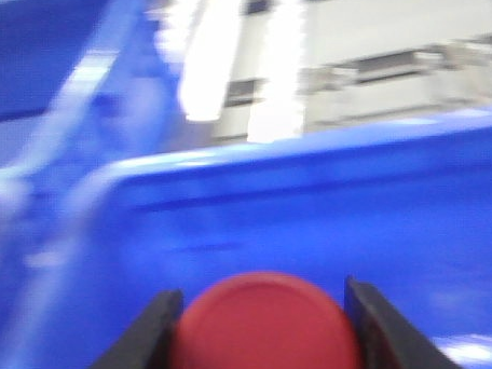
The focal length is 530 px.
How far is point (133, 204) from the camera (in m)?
0.351
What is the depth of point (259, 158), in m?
0.316
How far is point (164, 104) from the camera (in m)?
0.604
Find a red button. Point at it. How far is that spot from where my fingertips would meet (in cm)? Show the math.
Where the fingertips would meet: at (267, 326), depth ≈ 11.7 cm
Red button: at (268, 363), depth ≈ 9.9 cm
Forward = object depth − fingertip depth = 9.9 − 11.7 = -1.8 cm
Right of the fingertips ≈ 0.0 cm
Down from the fingertips ≈ 0.2 cm
Straight-line distance = √(forward² + right² + down²) = √((-1.8)² + 0.0² + 0.2²) = 1.8 cm
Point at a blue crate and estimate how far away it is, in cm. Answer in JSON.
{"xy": [464, 209], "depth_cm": 33.4}
